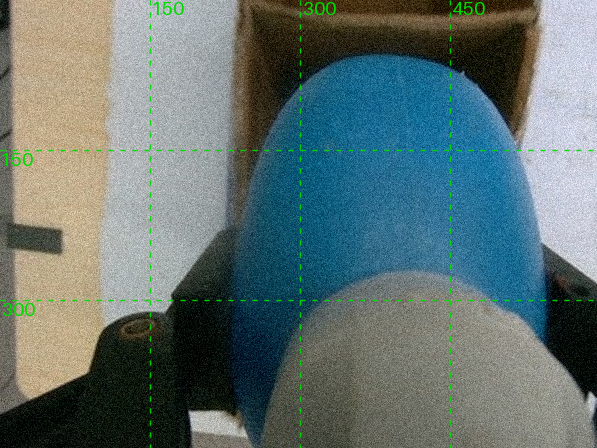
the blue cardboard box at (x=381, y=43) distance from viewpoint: 6.0 in
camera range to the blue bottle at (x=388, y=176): 2.7 in
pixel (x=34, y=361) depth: 14.4 in
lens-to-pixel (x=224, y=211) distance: 12.5 in
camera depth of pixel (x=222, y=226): 12.6 in
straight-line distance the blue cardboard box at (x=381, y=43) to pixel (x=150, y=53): 8.5 in
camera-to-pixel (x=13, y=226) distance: 13.7 in
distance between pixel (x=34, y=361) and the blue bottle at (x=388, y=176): 15.9 in
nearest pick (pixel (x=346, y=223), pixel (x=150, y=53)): pixel (x=346, y=223)
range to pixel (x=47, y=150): 13.1 in
